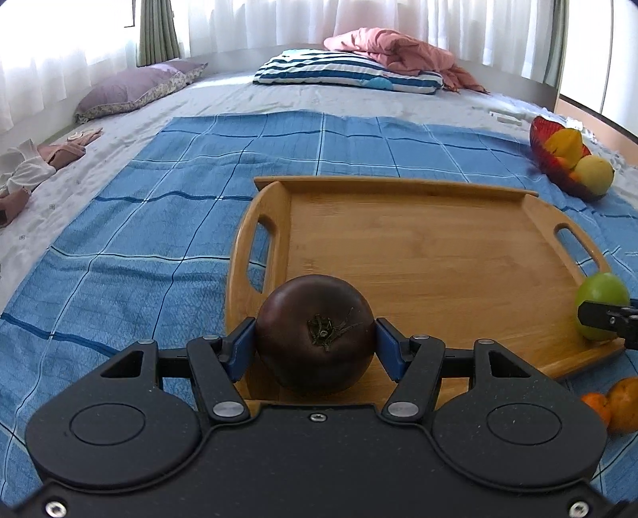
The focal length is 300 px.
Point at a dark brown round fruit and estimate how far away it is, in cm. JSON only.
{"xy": [315, 324], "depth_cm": 13.1}
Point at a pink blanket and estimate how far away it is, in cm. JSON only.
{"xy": [399, 53], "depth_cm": 89.4}
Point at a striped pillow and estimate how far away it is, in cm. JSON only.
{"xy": [318, 67], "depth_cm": 94.0}
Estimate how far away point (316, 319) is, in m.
0.13
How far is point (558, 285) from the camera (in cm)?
22.5
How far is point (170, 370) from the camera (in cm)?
8.8
